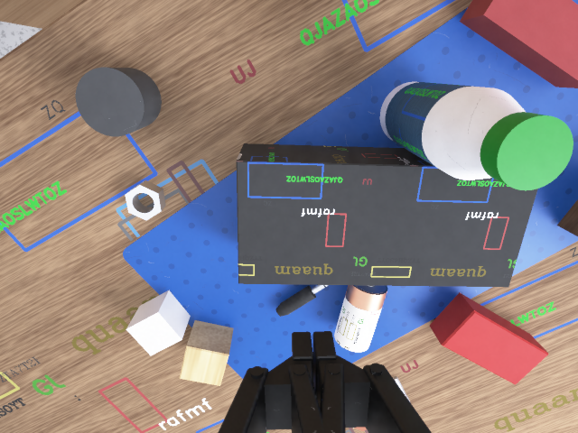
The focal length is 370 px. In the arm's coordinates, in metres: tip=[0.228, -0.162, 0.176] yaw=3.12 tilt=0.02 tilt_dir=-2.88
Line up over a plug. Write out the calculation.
Plug: at (298, 299)
Going straight down, the gripper lands at: (298, 246)
Gap right in the picture ≈ 0.002 m
Gap up in the picture ≈ -0.076 m
Picture right, in the arm's axes = (cos(yaw), sin(yaw)) = (cos(3.12), sin(3.12)) = (-1.000, 0.022)
Picture up, in the arm's axes = (-sin(yaw), cos(yaw)) = (-0.022, -1.000)
Move = gap right × picture right + gap up × picture up = 0.002 × (-1.000, 0.022) + (-0.076) × (-0.022, -1.000) = (0.000, 0.076) m
New position = tip + move = (0.228, -0.162) + (0.000, 0.076) = (0.228, -0.086) m
Length of the move = √(0.000² + 0.076²) = 0.076 m
Lined up before moving (within 0.02 m)? 0.076 ≥ 0.02, so no
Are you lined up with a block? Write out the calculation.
Block: at (207, 353)
Going straight down, the gripper lands at: (298, 246)
Gap right in the picture ≈ -0.078 m
Gap up in the picture ≈ -0.109 m
Picture right, in the arm's axes = (cos(yaw), sin(yaw)) = (cos(3.12), sin(3.12)) = (-1.000, 0.022)
Picture up, in the arm's axes = (-sin(yaw), cos(yaw)) = (-0.022, -1.000)
Move = gap right × picture right + gap up × picture up = -0.078 × (-1.000, 0.022) + (-0.109) × (-0.022, -1.000) = (0.080, 0.107) m
New position = tip + move = (0.228, -0.162) + (0.080, 0.107) = (0.308, -0.055) m
Length of the move = √(0.080² + 0.107²) = 0.134 m
Lined up (within 0.02 m)? 0.134 ≥ 0.02, so no
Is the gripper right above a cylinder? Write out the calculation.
Cylinder: at (117, 100)
Going straight down, the gripper lands at: (298, 246)
Gap right in the picture ≈ -0.113 m
Gap up in the picture ≈ 0.098 m
Picture right, in the arm's axes = (cos(yaw), sin(yaw)) = (cos(3.12), sin(3.12)) = (-1.000, 0.022)
Picture up, in the arm's axes = (-sin(yaw), cos(yaw)) = (-0.022, -1.000)
Move = gap right × picture right + gap up × picture up = -0.113 × (-1.000, 0.022) + 0.098 × (-0.022, -1.000) = (0.111, -0.100) m
New position = tip + move = (0.228, -0.162) + (0.111, -0.100) = (0.339, -0.262) m
Length of the move = √(0.111² + (-0.100)²) = 0.149 m
Lined up (within 0.02 m)? 0.149 ≥ 0.02, so no
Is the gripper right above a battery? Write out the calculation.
Battery: at (359, 316)
Going straight down, the gripper lands at: (298, 246)
Gap right in the picture ≈ 0.053 m
Gap up in the picture ≈ -0.080 m
Picture right, in the arm's axes = (cos(yaw), sin(yaw)) = (cos(3.12), sin(3.12)) = (-1.000, 0.022)
Picture up, in the arm's axes = (-sin(yaw), cos(yaw)) = (-0.022, -1.000)
Move = gap right × picture right + gap up × picture up = 0.053 × (-1.000, 0.022) + (-0.080) × (-0.022, -1.000) = (-0.051, 0.081) m
New position = tip + move = (0.228, -0.162) + (-0.051, 0.081) = (0.177, -0.081) m
Length of the move = √((-0.051)² + 0.081²) = 0.096 m
Lined up (within 0.02 m)? 0.096 ≥ 0.02, so no
